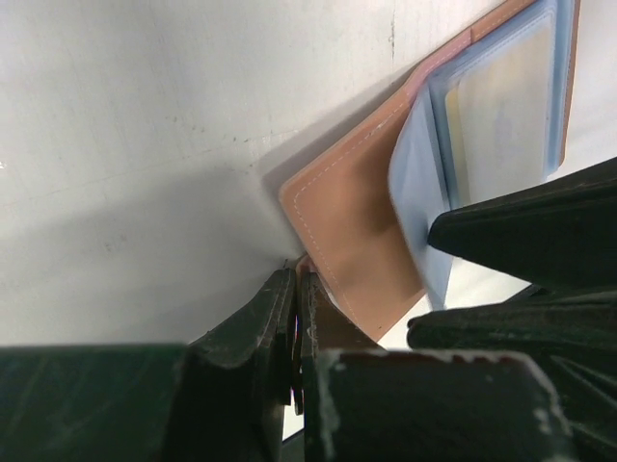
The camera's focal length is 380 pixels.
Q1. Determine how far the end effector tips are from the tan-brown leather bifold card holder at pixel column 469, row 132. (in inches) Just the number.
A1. 3.7

